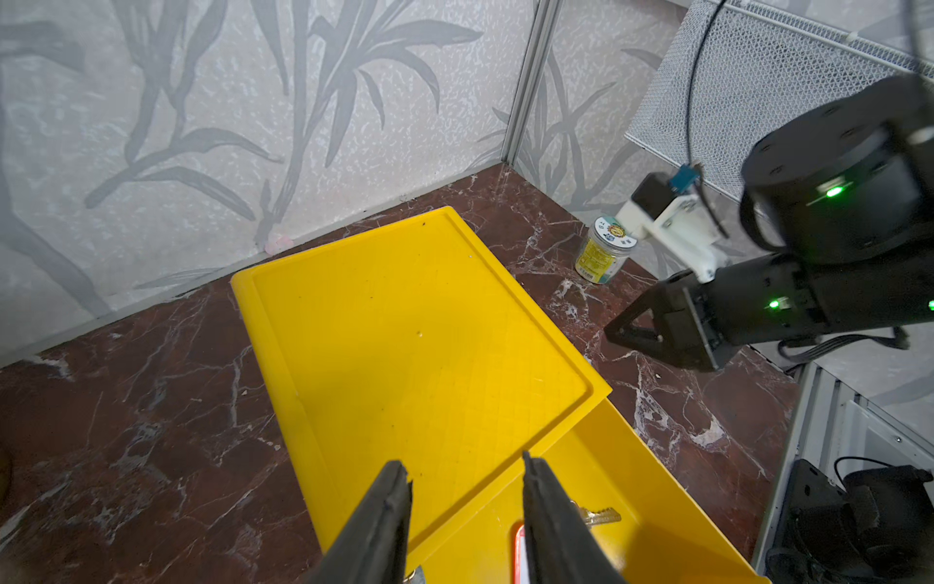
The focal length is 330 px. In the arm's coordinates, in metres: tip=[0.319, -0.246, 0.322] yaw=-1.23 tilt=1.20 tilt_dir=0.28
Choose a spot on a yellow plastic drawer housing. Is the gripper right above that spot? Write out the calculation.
Yellow plastic drawer housing: at (416, 363)
Spot straight below the gripper: (434, 527)
Gap right in the picture ≈ -0.016 m
Gap up in the picture ≈ 0.083 m
Picture right, in the arm's axes = (cos(yaw), sin(yaw)) = (cos(-1.23), sin(-1.23)) = (0.334, -0.942)
Picture up, in the arm's axes = (-sin(yaw), cos(yaw)) = (0.942, 0.334)
Move = gap right · picture right + gap up · picture up = -0.016 · (0.334, -0.942) + 0.083 · (0.942, 0.334) = (0.073, 0.043) m
New position = tip + move = (0.319, -0.246) + (0.073, 0.043) = (0.392, -0.203) m
Length of the move = √(0.073² + 0.043²) = 0.085 m
Lined up (within 0.02 m)? 0.085 ≥ 0.02, so no
